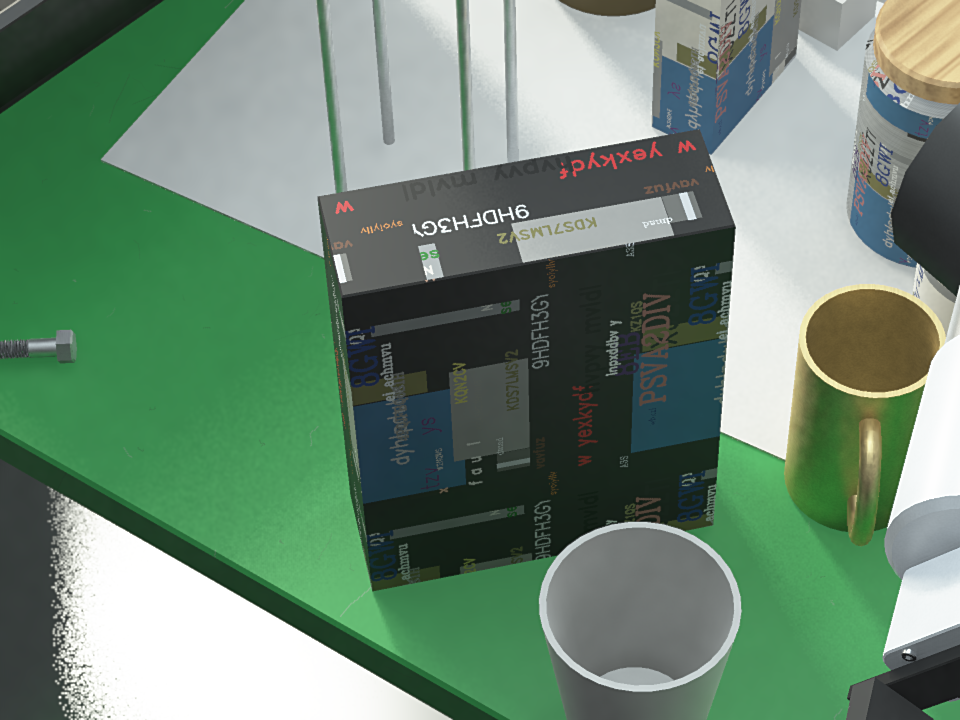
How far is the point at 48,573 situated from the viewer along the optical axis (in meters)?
2.14

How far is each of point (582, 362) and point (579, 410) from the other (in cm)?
3.4

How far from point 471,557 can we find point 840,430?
0.602 feet

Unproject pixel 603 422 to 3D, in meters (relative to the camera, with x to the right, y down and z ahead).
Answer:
(0.055, 0.028, 1.177)

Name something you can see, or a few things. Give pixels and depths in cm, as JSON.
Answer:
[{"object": "box", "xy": [529, 353], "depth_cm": 112.7}]

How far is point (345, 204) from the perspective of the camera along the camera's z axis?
1.10m

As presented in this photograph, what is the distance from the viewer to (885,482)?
48.21 inches

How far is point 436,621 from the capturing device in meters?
1.23

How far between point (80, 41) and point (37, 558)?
0.81 metres

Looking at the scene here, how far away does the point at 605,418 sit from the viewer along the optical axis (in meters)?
1.18

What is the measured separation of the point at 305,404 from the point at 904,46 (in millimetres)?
343

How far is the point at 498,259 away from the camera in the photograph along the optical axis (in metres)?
1.08

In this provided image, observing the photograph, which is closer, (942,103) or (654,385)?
(654,385)

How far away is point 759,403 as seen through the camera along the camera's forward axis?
1304 millimetres

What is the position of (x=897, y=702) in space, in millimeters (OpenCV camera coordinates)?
(133, 109, 836)

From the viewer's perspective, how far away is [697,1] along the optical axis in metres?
1.33

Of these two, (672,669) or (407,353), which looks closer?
(407,353)
